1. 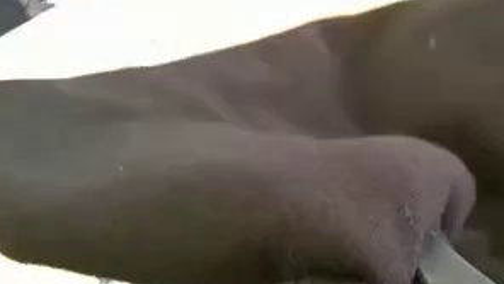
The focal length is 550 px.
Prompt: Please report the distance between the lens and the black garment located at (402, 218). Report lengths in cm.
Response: 8.9 cm.

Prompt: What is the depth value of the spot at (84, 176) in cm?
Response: 12.0 cm.

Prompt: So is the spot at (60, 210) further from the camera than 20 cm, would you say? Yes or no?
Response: No.

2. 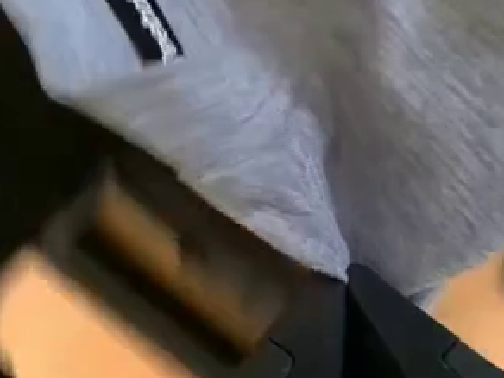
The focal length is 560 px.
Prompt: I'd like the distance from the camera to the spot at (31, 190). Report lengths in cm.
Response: 14.9 cm.

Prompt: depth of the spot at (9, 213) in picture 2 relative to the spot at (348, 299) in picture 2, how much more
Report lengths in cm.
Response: 5.6 cm.

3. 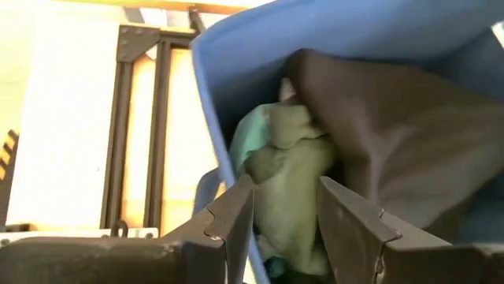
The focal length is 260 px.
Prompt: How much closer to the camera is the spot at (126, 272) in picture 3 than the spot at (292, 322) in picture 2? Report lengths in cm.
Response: 4.1 cm.

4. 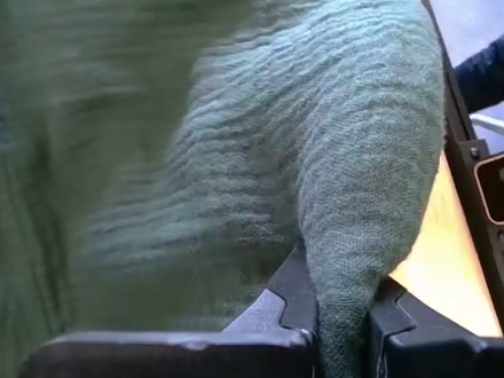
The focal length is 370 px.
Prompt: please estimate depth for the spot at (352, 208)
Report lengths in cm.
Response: 7.9 cm.

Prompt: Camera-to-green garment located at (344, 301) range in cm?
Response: 6.9 cm.

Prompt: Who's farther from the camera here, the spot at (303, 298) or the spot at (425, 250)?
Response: The spot at (425, 250).

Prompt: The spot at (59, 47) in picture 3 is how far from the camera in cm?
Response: 36.1 cm.

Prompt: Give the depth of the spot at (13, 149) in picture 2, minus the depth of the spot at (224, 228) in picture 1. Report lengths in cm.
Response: 5.1 cm.

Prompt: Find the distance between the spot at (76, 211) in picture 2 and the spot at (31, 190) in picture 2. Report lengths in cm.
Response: 3.1 cm.

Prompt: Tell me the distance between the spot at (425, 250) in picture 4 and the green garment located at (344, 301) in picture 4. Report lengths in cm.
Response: 18.2 cm.

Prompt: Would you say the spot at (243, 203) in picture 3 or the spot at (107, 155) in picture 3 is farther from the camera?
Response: The spot at (107, 155) in picture 3.

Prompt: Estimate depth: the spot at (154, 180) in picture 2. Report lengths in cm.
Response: 18.4 cm.

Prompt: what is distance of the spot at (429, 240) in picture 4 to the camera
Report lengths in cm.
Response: 22.8 cm.

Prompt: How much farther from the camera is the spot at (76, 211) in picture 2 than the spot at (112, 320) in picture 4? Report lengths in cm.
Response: 4.3 cm.

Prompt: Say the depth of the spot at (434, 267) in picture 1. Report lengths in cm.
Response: 8.1 cm.

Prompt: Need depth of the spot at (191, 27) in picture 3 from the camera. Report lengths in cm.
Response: 39.8 cm.

